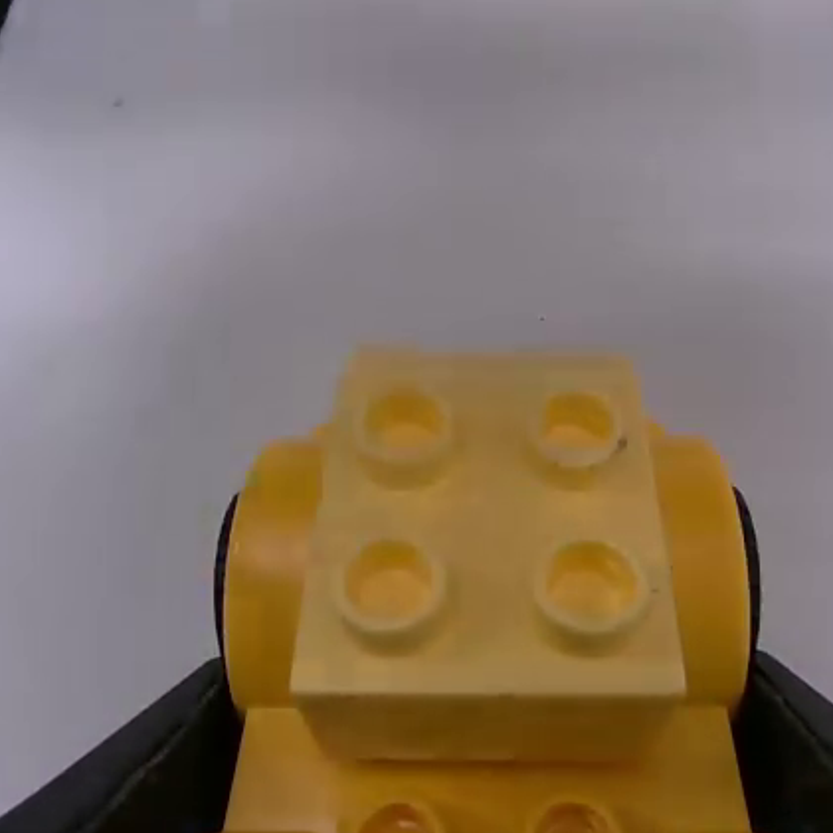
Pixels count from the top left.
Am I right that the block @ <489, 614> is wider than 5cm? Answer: No
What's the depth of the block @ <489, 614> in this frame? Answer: 6.5cm
